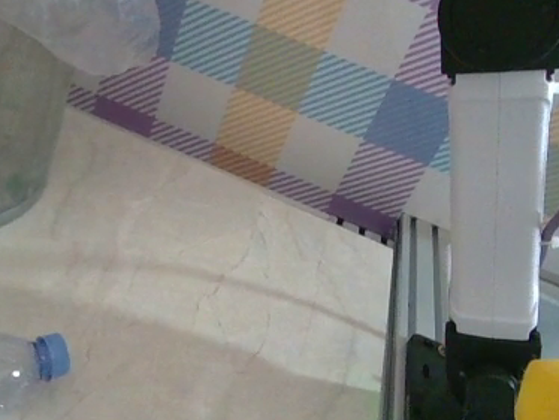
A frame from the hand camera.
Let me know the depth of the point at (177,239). Depth: 0.600 meters.
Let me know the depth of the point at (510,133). Depth: 0.355 meters.
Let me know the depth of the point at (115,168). Depth: 0.652 meters.
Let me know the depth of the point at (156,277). Depth: 0.552 meters.
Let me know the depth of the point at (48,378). Depth: 0.412 meters.
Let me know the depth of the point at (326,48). Depth: 0.688 meters.
